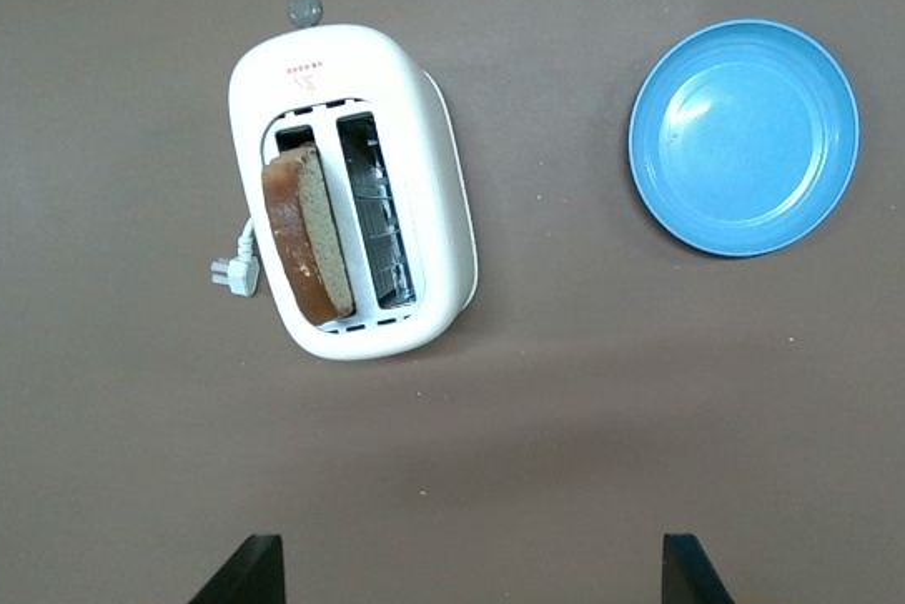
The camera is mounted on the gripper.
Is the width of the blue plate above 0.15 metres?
yep

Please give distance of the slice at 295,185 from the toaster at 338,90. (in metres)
The estimated distance from the toaster at 338,90 to the slice at 295,185 is 0.087 metres.

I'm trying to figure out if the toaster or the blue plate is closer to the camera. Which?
Checking the toaster against the blue plate, the one with less depth is the toaster.

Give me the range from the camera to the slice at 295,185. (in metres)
The distance from the camera to the slice at 295,185 is 0.364 metres.

